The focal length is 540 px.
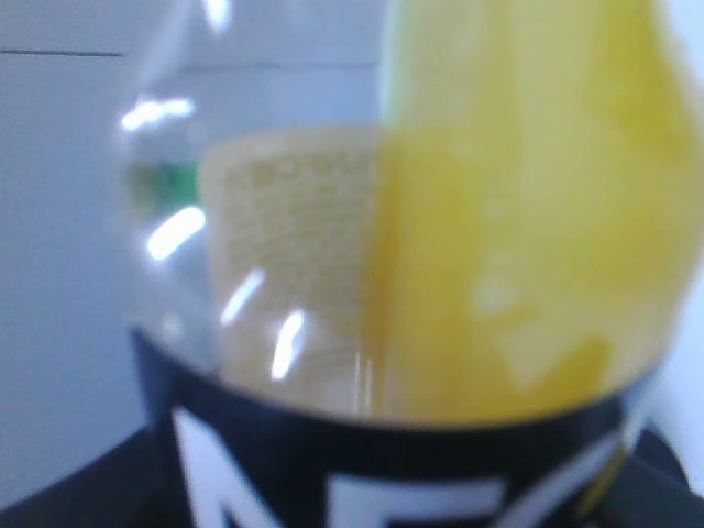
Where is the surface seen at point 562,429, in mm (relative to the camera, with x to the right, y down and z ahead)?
(33, 29, 86)

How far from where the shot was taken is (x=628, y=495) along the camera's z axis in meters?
0.07

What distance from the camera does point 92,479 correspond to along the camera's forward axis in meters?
0.07

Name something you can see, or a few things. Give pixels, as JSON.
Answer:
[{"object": "NFC orange juice bottle", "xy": [440, 221]}]

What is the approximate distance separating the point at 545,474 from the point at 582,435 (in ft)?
0.03

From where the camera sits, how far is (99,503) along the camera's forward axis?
0.07 meters

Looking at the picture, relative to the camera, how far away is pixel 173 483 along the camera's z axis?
72mm

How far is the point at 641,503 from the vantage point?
66mm

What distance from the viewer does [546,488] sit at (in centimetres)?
7.8

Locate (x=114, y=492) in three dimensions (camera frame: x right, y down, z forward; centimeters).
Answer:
(-3.0, 3.0, 6.8)

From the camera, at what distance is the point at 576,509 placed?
67mm

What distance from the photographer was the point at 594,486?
70mm
